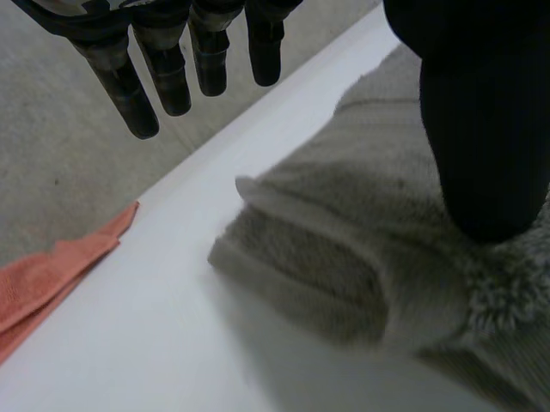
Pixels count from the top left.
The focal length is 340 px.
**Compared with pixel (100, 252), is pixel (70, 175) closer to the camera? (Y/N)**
N

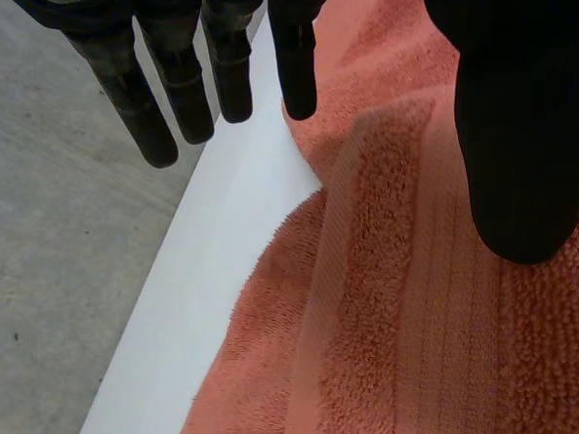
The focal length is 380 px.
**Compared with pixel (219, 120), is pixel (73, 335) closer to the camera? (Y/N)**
Y

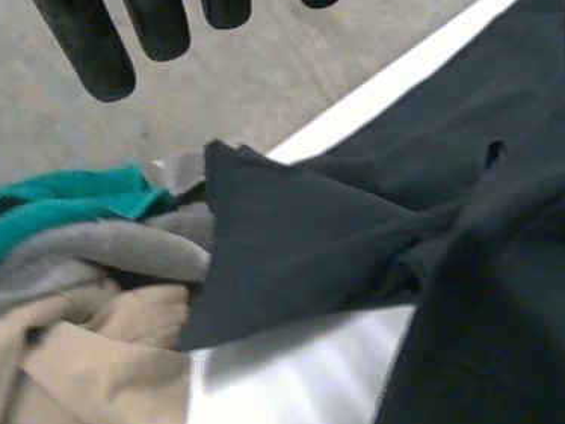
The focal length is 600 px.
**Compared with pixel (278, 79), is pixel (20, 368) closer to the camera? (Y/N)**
Y

